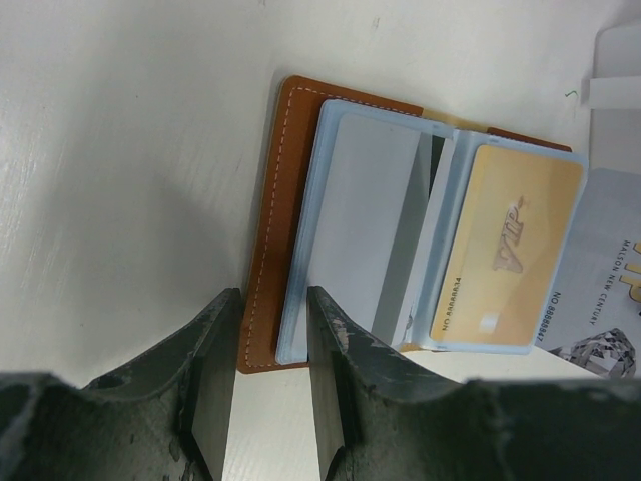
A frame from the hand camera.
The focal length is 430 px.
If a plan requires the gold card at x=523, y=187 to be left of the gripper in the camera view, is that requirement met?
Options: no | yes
no
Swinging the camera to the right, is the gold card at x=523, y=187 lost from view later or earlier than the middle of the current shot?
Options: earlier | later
later
